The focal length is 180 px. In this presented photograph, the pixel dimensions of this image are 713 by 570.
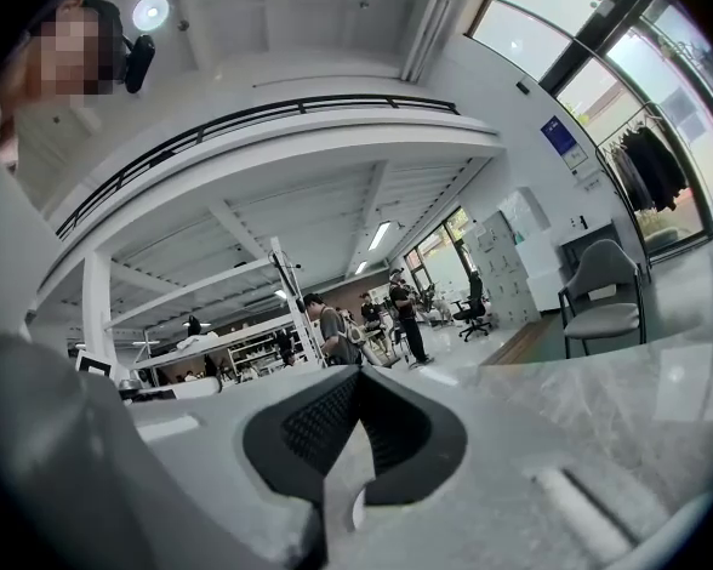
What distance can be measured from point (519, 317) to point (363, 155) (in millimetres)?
3128

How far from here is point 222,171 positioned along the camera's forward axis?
1163 millimetres

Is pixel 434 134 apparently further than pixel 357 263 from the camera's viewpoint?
No

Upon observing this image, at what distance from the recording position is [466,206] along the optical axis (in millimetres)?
3033

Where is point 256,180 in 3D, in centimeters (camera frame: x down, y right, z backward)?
(-91.0, -88.1, -136.0)

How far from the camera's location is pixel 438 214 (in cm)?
374.6

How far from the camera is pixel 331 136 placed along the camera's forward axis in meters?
1.366

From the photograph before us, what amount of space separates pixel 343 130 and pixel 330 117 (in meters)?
0.175

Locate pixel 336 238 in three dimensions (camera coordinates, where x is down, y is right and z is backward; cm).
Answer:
(-97.1, -42.0, -372.9)

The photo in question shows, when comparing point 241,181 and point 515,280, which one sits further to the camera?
point 515,280

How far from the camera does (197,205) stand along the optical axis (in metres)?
1.296

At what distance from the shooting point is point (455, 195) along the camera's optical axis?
3.144 meters

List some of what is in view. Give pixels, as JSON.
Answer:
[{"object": "marble table", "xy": [608, 394]}]

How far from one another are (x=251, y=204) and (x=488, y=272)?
3.606m

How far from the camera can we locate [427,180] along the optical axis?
2.743 m

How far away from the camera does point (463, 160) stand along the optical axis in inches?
95.77

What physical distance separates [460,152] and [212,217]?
3169 mm

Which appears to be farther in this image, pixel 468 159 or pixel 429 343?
pixel 429 343
